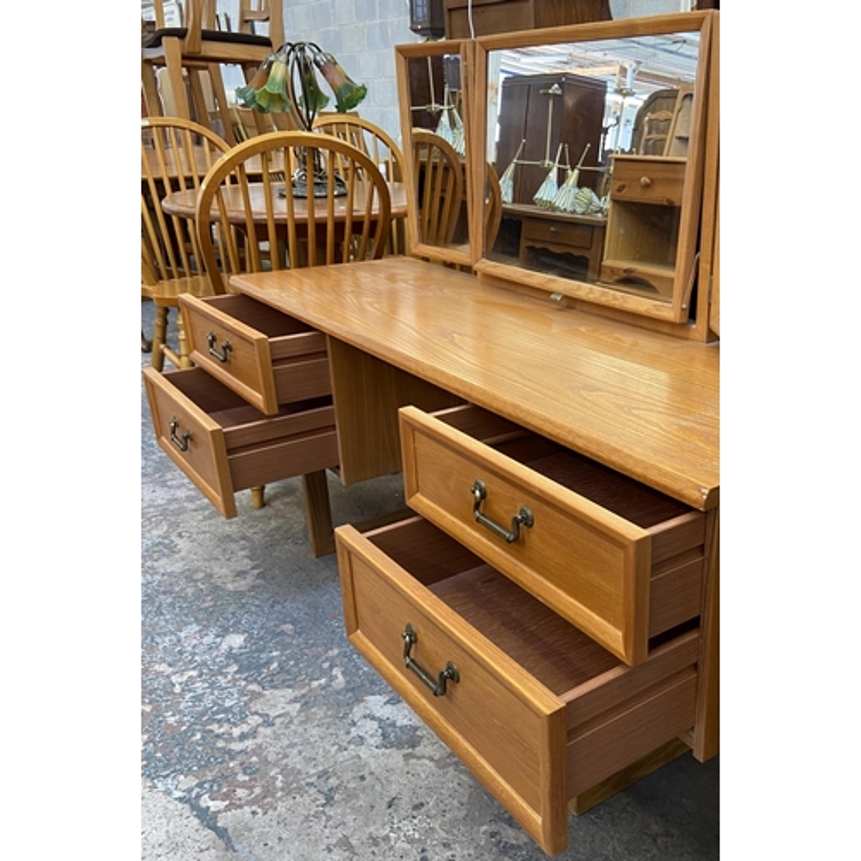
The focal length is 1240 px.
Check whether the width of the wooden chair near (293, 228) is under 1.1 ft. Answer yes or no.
No.
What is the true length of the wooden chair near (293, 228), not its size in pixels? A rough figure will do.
I'd guess 3 ft.
